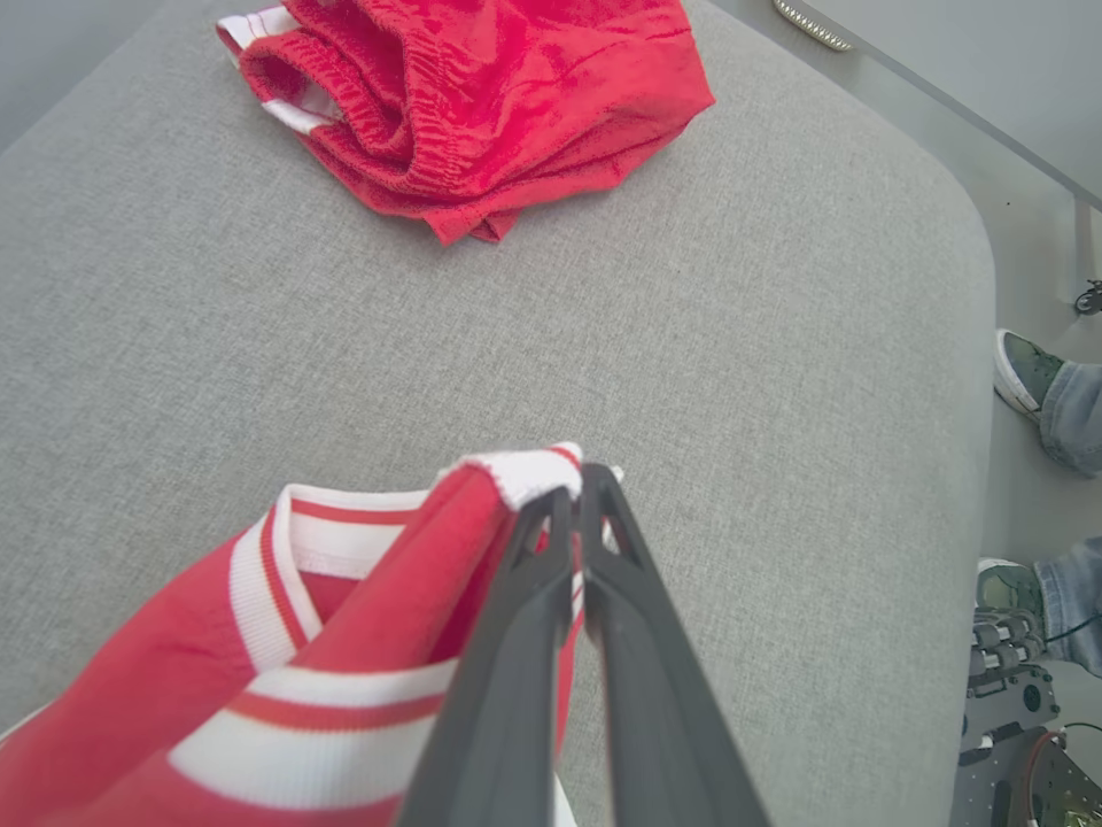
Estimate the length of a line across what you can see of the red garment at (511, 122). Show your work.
Physical size: about 17.0 cm
Opposite edges: (285, 122), (688, 122)
Size in pixels = 688 - 285 = 403 px
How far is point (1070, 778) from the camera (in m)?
0.485
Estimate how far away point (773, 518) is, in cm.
24.3
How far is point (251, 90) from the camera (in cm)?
22.1
